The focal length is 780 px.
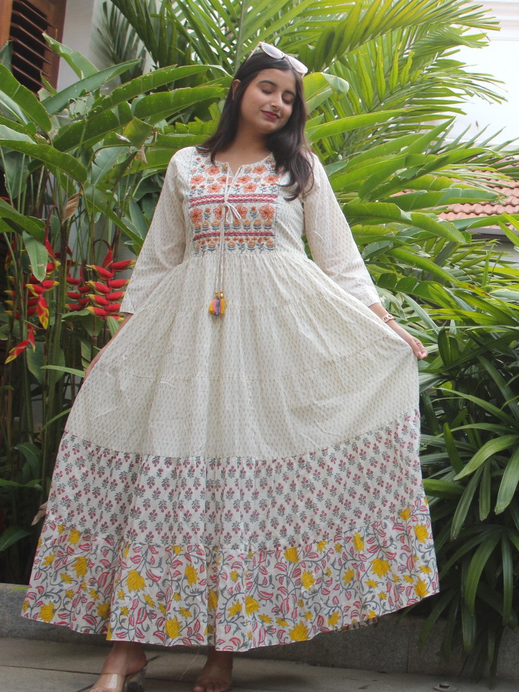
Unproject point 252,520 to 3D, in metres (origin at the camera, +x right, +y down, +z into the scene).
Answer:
(-0.02, 0.46, 2.05)

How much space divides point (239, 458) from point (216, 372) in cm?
24

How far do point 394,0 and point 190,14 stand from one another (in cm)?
120

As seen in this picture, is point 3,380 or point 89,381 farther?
point 3,380

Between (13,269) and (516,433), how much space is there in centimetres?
210

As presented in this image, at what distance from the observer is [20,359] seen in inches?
119

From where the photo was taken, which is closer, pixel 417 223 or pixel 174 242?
pixel 174 242

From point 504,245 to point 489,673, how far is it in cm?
803

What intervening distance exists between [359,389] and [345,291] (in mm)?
309

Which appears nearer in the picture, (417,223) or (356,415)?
(356,415)

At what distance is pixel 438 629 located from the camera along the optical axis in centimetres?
252

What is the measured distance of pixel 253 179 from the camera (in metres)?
2.28

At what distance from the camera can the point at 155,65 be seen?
15.6 feet

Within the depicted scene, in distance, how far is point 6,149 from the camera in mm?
2859

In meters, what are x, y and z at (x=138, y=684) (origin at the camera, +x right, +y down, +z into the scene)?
(-0.31, 0.88, 2.04)

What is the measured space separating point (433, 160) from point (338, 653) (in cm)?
190

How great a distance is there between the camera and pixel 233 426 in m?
2.07

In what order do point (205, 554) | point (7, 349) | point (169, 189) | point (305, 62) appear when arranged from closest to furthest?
point (205, 554) < point (169, 189) < point (7, 349) < point (305, 62)

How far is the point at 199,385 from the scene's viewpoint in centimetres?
208

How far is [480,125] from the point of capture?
11.2 meters

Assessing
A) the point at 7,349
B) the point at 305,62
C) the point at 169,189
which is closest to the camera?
the point at 169,189

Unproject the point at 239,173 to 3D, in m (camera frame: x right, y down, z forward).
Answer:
(-0.06, -0.50, 2.30)

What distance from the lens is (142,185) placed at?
4.11 m
